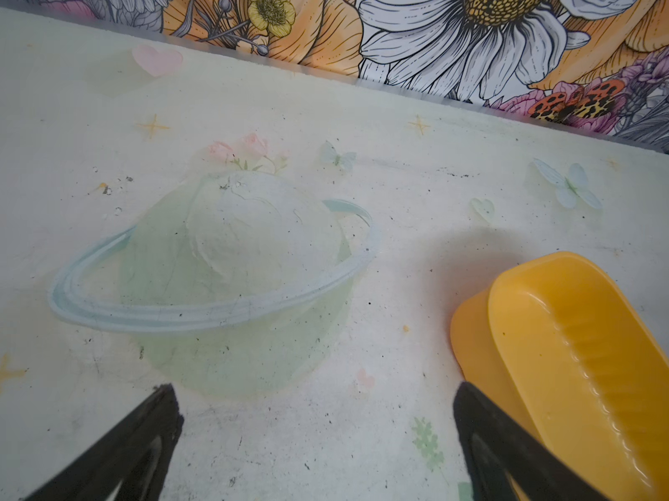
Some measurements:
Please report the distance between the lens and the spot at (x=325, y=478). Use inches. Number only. 8.1
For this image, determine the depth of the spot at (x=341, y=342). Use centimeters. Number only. 24.7
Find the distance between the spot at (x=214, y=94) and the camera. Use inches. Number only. 12.5
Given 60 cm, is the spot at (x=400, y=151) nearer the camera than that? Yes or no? Yes.
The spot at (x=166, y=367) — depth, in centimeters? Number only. 20.1
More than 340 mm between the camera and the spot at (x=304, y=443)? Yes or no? No.
